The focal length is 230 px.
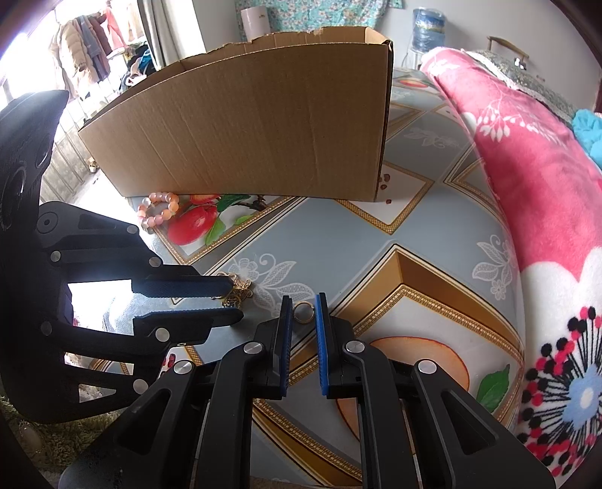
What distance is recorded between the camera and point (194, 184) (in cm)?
17.9

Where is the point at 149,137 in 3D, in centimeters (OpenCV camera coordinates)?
(-12.2, -8.5, 13.3)

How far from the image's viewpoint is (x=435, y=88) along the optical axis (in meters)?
0.295

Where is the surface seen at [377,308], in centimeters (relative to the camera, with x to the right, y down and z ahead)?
(3.8, 3.3, 11.8)

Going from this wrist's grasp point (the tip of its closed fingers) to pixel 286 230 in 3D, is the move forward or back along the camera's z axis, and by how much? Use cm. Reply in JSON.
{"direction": "forward", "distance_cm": 2.8}

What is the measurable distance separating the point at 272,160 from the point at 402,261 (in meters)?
0.105

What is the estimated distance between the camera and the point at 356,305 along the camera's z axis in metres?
0.122

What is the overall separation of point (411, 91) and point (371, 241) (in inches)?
11.89

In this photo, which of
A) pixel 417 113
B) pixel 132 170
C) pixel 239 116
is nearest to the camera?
pixel 239 116

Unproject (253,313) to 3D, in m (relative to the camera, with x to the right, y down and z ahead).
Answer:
(-0.031, 0.039, 0.128)

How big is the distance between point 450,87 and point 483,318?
49.0 centimetres

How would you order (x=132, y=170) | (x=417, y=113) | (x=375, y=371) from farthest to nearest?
(x=417, y=113)
(x=132, y=170)
(x=375, y=371)

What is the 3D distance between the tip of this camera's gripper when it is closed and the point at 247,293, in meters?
0.039

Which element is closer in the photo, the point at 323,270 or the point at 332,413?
the point at 332,413

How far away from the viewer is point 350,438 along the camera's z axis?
3.26 inches

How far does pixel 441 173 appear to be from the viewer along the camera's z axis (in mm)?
163

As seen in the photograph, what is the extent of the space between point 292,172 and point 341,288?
0.083 m

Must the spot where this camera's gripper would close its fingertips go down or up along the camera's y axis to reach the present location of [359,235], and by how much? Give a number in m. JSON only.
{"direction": "up", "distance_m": 0.044}

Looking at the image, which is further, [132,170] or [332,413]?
[132,170]

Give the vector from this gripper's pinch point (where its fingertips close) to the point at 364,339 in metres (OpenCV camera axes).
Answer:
(0.029, 0.012, -0.018)

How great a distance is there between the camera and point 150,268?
0.100 meters

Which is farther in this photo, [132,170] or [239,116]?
[132,170]

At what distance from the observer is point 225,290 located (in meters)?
0.129

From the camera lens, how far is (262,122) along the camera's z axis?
0.389 feet

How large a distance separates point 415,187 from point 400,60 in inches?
78.64

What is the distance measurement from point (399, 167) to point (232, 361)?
0.184 meters

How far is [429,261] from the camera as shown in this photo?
4.91 inches
